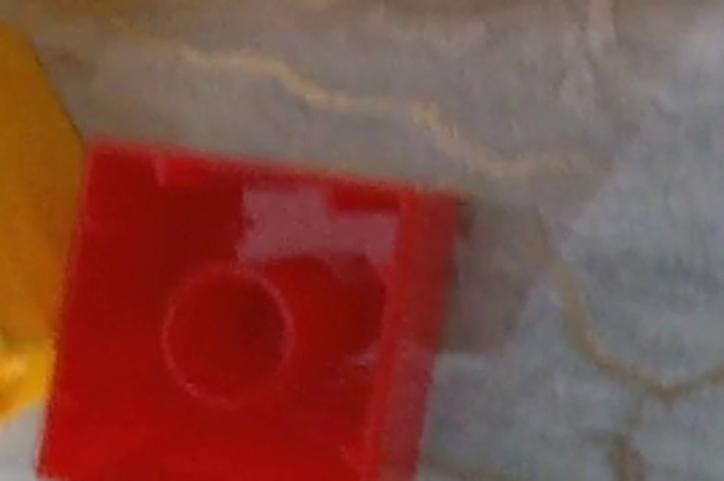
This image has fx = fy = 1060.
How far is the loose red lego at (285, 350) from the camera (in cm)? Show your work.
Real size ≈ 3.6 cm
Endpoints: (63, 314), (431, 374)
Size in the image = √((431 − 63)² + (374 − 314)²) = 373 px
Distance = focal length × real size / size in the image = 1060 × 3.6 / 373 = 10.2 cm
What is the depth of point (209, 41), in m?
0.12
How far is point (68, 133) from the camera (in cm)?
12.1
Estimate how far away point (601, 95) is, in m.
0.11
